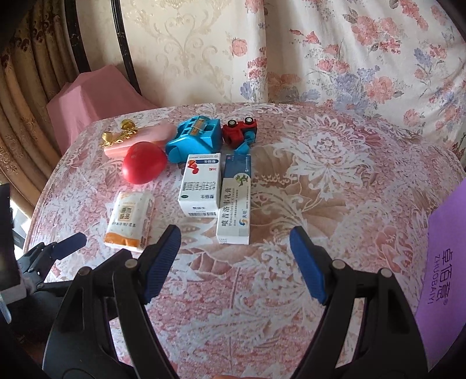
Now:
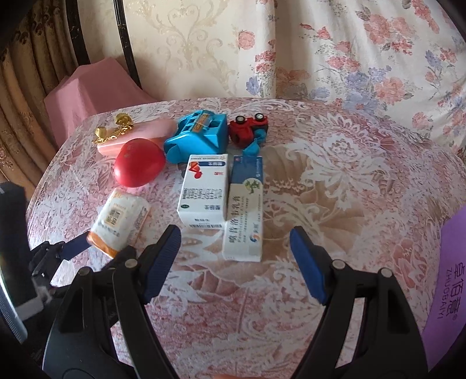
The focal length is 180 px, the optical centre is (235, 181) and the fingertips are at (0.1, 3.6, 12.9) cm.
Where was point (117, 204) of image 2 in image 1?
[127, 202]
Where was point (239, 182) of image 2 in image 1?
[230, 176]
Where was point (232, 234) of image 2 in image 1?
[224, 219]
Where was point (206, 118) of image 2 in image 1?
[202, 123]
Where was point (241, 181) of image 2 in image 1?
[232, 176]
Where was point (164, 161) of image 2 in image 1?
[165, 161]
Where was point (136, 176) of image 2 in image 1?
[141, 175]
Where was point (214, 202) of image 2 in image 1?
[209, 192]
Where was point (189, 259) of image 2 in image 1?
[188, 244]
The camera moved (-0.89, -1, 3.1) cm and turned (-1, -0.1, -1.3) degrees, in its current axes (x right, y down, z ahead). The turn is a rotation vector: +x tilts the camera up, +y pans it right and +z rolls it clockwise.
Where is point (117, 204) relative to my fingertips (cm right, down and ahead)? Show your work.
Same point in image 1: (127, 202)
Lens distortion: too large to triangulate
Depth by eye ~ 16.4 cm
Right of the camera ~ -12.9 cm
Down from the camera ~ 2.5 cm
From the fingertips = (right, down, depth) - fingertips = (-12.9, 2.5, 16.4) - (0.1, 3.6, 12.9) = (-13.0, -1.1, 3.5) cm
Between the fingers? no
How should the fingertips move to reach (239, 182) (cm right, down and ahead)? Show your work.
Same point in image 1: (230, 176)
Lens distortion: small
Without the rotation = (230, 176) rotated by (1, 0.1, 1.3) degrees = (230, 173)
Shift in x = 230 - 239 = -9 px, too small to triangulate
Depth by eye ~ 17.8 cm
Right of the camera = (x - centre x) * depth / focal length = (239 - 235) * 17.8 / 180 = 0.4 cm
Down from the camera = (y - centre y) * depth / focal length = (182 - 181) * 17.8 / 180 = 0.1 cm
From the fingertips = (right, down, depth) - fingertips = (0.4, 0.1, 17.8) - (0.1, 3.6, 12.9) = (0.3, -3.5, 4.9) cm
Between the fingers? no
